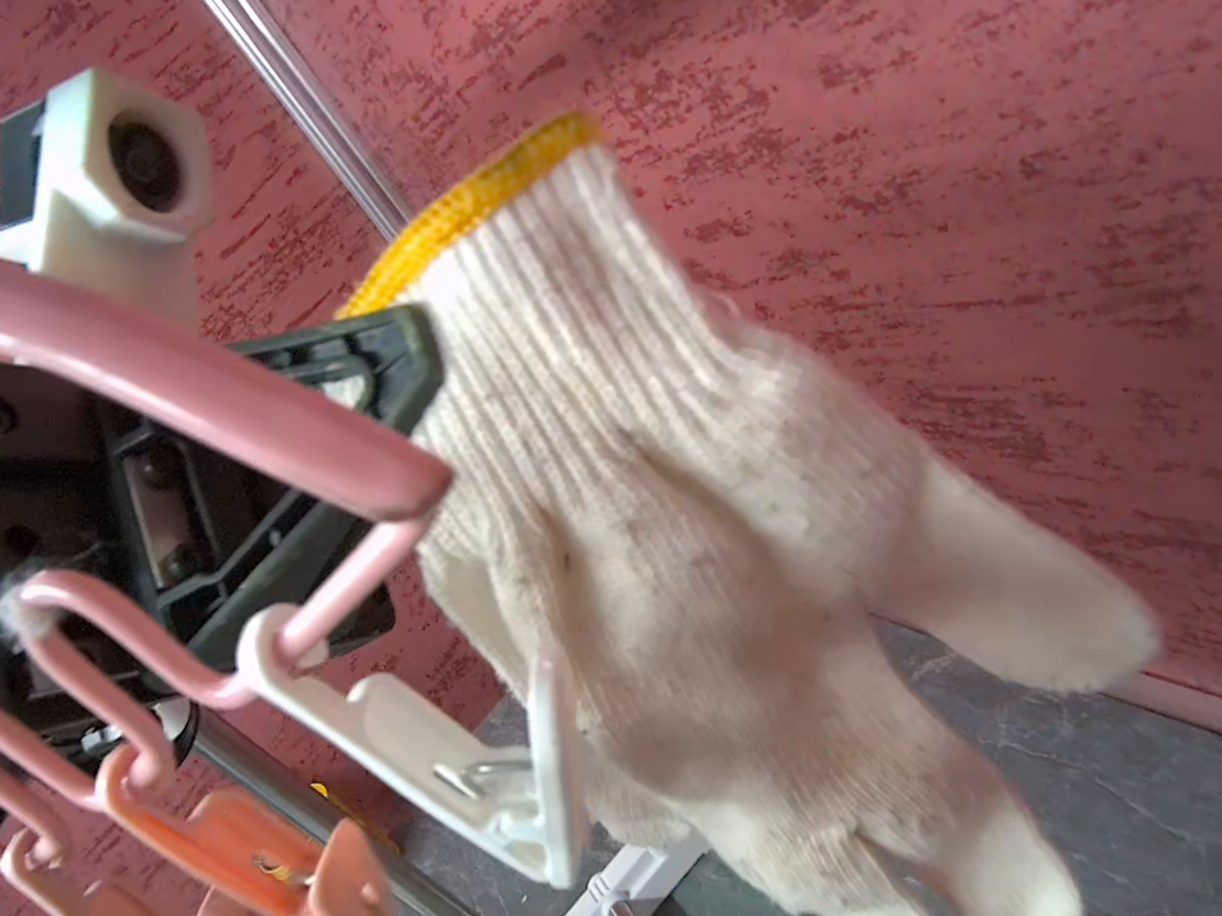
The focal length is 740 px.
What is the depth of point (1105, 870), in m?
0.418
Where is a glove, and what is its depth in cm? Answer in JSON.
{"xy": [694, 504], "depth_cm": 13.2}
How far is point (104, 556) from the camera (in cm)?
15.8
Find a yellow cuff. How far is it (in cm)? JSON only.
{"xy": [546, 146], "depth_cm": 12.4}
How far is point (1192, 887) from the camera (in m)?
0.390
